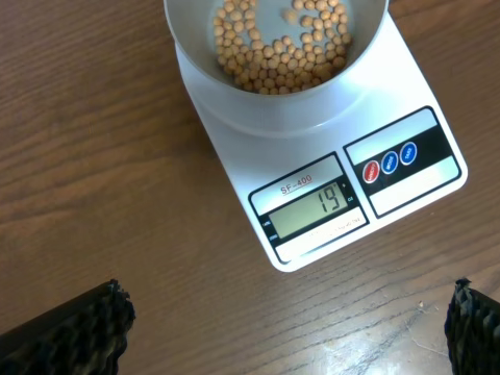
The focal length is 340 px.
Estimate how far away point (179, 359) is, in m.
0.243
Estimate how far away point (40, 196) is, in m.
0.257
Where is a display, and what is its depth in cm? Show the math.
Position in the image: (324, 202)
Opposite edges: (274, 226), (342, 194)
Apparent size = sqrt((342 - 274)^2 + (226 - 194)^2) = 75 px
Real size ≈ 5.1 cm
Distance = focal length * real size / apparent size = 340 * 5.1 / 75 = 23.1 cm
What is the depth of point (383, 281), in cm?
24.3
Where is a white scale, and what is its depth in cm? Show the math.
Position in the image: (331, 177)
Opposite edges: (223, 164), (419, 70)
Apparent size = sqrt((419 - 223)^2 + (164 - 70)^2) = 217 px
Real size ≈ 15.0 cm
Distance = focal length * real size / apparent size = 340 * 15.0 / 217 = 23.5 cm
